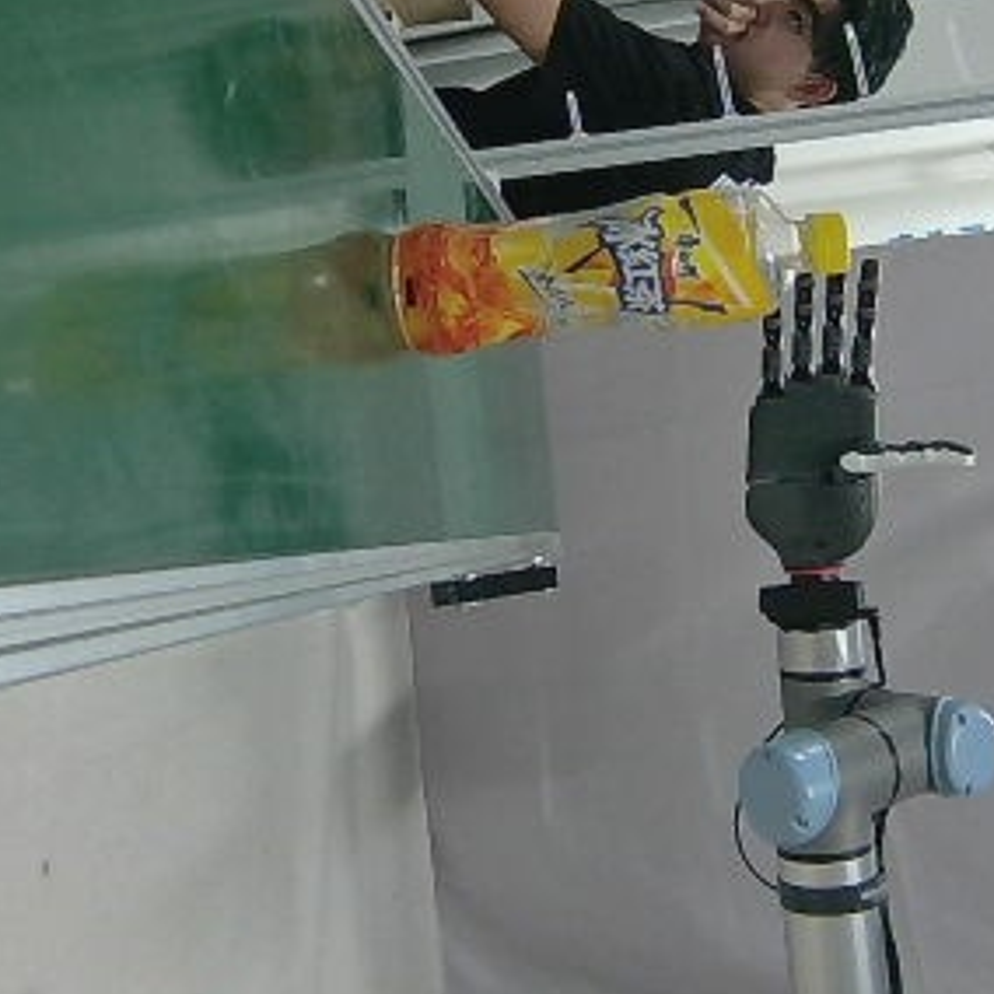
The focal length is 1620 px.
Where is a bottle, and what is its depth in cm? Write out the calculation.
Location: (498, 295)
Edge pixels: (611, 206), (628, 324)
Apparent span = √((628 - 611)² + (324 - 206)²) = 119 px
Actual span ≈ 6.1 cm
Distance from the camera = focal length · actual span / apparent span = 1620 · 6.1 / 119 = 83.0 cm
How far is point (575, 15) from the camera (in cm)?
193.4
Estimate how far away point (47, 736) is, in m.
0.79
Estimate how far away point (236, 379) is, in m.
0.47
